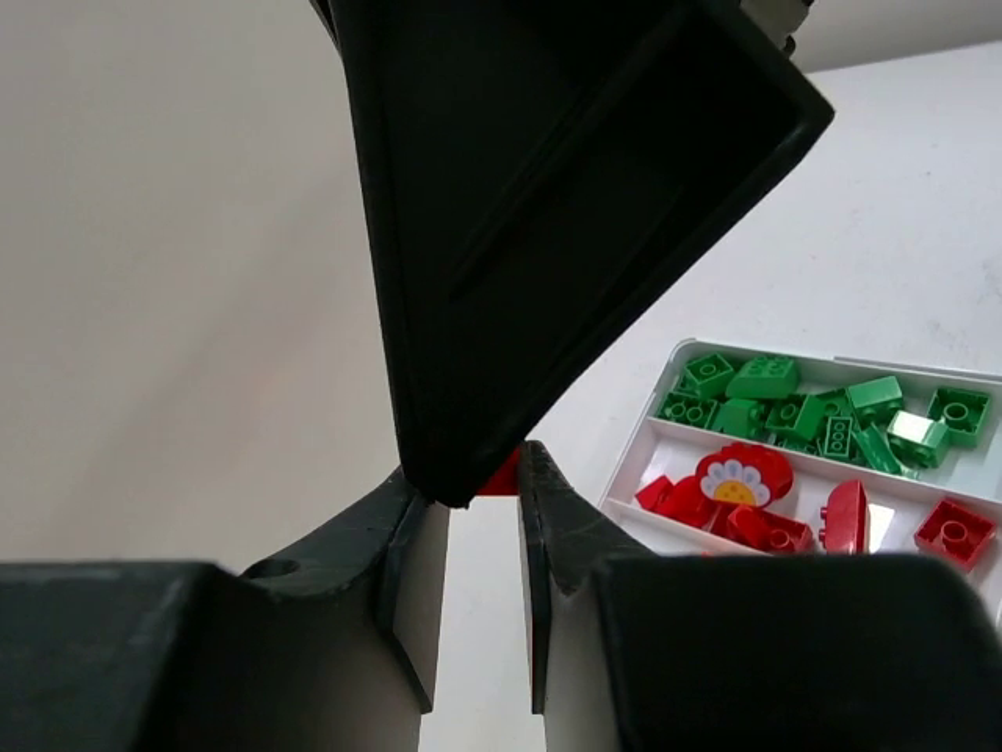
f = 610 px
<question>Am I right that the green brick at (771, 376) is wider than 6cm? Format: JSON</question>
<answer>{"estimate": false}</answer>
